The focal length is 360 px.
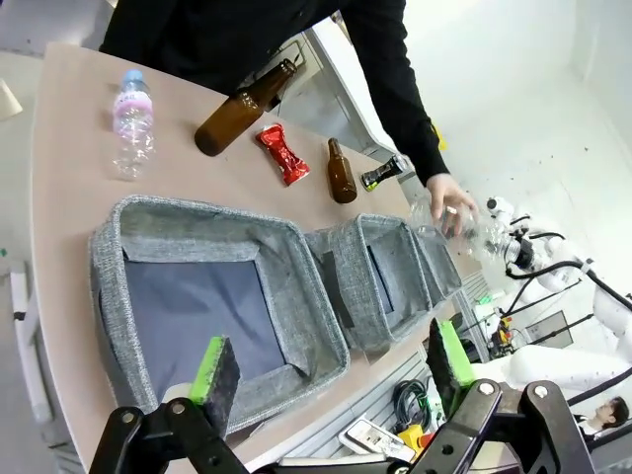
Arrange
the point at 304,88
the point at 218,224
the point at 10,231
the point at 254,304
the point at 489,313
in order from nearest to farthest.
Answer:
the point at 218,224
the point at 254,304
the point at 10,231
the point at 489,313
the point at 304,88

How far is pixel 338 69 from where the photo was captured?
1.471 m

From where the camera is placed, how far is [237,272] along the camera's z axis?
1.545 feet

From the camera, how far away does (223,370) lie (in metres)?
0.123

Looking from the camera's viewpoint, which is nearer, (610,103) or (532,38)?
(532,38)

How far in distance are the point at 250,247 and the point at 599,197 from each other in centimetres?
353.4

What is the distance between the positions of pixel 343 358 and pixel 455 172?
3500 millimetres

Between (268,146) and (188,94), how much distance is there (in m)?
0.180

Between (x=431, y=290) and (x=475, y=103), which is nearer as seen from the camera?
(x=431, y=290)

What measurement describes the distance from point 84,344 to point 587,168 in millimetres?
3798

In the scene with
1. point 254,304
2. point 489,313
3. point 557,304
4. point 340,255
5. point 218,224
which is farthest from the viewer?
point 557,304

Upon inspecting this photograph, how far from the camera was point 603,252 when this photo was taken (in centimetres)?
262.7

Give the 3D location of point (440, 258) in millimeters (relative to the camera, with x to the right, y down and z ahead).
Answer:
(406, 51, 1126)

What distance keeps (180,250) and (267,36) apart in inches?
17.17

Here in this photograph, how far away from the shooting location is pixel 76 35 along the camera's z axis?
1353 millimetres

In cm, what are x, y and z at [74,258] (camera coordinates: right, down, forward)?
(-24.2, 1.6, 30.2)

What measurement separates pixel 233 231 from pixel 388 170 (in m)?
0.630

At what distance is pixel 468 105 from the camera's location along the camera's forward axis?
2924 millimetres

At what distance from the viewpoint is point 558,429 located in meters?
0.072

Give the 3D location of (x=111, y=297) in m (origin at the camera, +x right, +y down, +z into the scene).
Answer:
(-0.176, 0.047, 0.270)

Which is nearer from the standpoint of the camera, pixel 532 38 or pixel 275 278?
pixel 275 278

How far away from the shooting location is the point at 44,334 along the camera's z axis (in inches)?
9.78

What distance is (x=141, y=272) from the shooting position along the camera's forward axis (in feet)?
1.153
